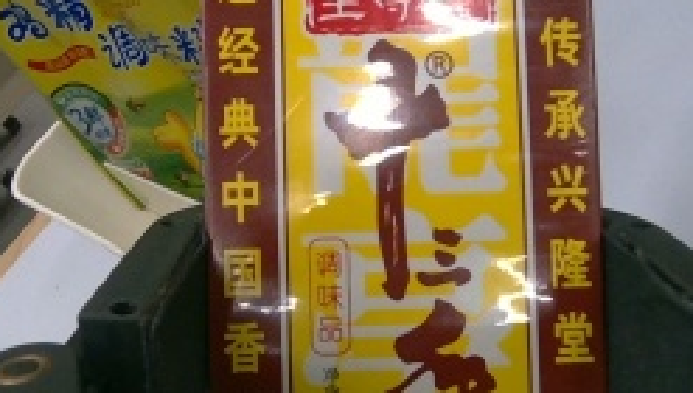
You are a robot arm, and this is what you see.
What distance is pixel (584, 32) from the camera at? It's 8.2 centimeters away.
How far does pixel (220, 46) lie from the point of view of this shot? I'd estimate 8.1 centimeters.
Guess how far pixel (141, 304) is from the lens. That's 6.3 centimeters.
